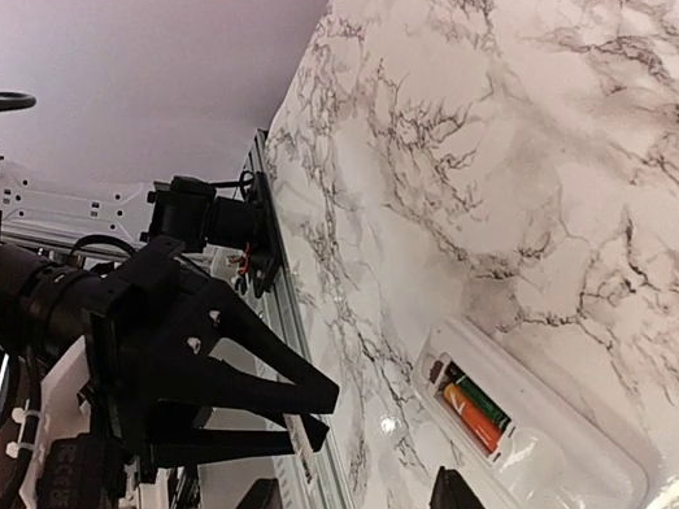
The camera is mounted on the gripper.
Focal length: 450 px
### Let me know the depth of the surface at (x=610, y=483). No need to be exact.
5 inches

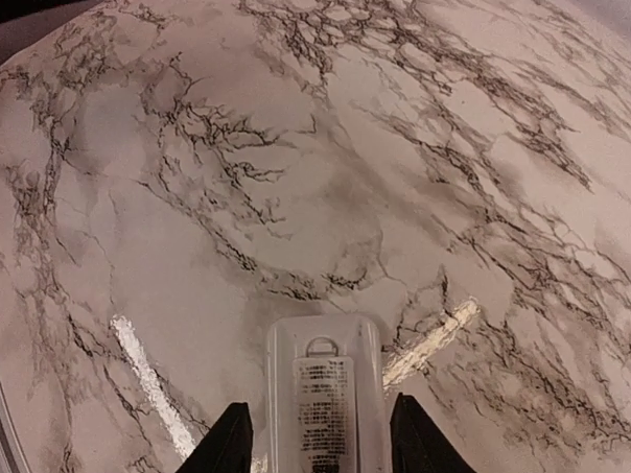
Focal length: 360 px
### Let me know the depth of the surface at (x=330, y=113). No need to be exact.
9 inches

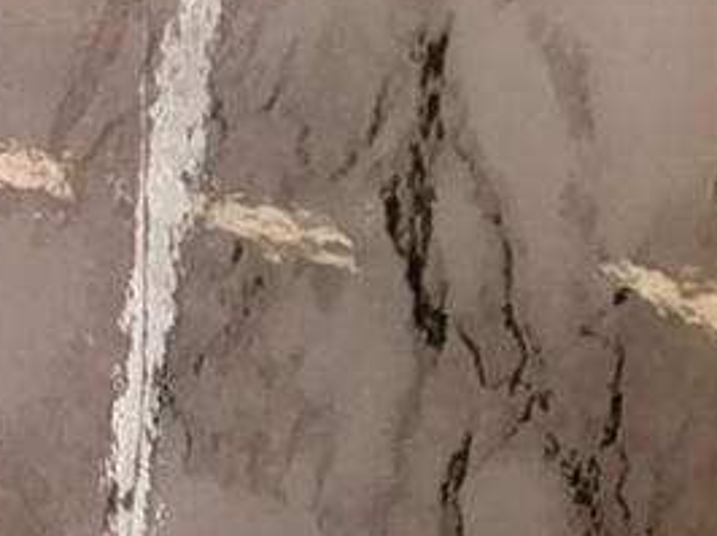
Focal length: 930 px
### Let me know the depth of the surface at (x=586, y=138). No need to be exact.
3 inches

